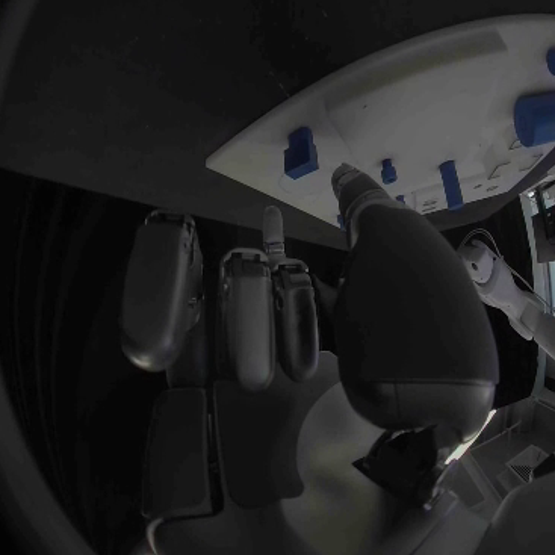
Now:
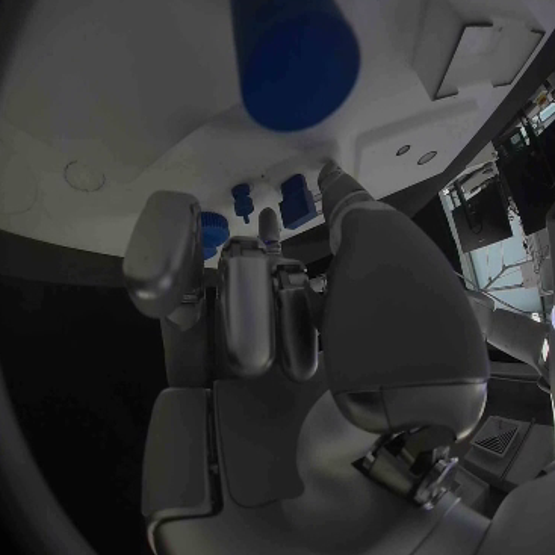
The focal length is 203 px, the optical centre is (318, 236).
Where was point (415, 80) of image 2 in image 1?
[483, 163]
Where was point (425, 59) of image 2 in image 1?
[486, 163]
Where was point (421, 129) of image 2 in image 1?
[486, 179]
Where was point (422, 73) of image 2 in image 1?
[485, 166]
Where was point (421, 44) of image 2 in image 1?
[485, 157]
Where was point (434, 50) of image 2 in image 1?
[489, 163]
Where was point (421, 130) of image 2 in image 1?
[486, 179]
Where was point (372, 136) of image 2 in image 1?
[463, 181]
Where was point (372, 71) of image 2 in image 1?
[465, 164]
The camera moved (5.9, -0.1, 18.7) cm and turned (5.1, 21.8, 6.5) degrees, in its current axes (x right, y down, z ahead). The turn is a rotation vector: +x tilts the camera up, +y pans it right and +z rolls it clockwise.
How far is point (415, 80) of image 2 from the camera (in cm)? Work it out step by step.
In image 1: (483, 163)
Lens distortion: too large to triangulate
Estimated depth: about 9.9 cm
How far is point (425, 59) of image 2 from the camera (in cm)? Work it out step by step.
In image 1: (486, 163)
Lens distortion: too large to triangulate
Estimated depth: about 7.6 cm
